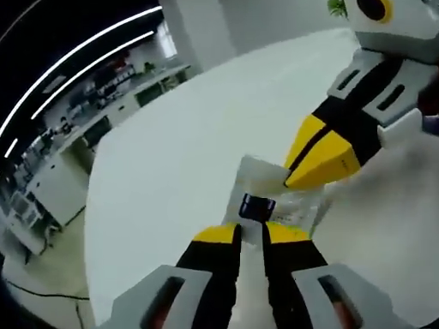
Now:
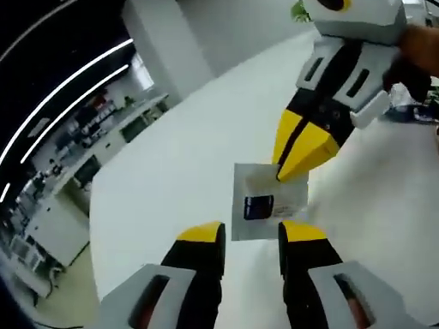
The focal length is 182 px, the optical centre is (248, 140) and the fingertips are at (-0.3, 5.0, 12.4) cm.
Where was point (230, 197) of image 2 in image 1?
[230, 190]
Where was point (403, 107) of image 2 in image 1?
[435, 119]
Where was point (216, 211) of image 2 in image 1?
[216, 204]
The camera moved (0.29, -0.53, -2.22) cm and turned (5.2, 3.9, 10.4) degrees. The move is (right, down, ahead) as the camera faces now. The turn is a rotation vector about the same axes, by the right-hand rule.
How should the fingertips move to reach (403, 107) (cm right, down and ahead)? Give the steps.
In image 1: (435, 119)
Lens distortion: too large to triangulate
Depth by eye ≈ 18.1 cm
Right of the camera ≈ 21.5 cm
Down from the camera ≈ -4.6 cm
Offset = (right, down, depth) − fingertips = (21.5, -4.6, 18.1) − (-0.3, 5.0, 12.4) = (21.8, -9.6, 5.7) cm
Between the fingers? no
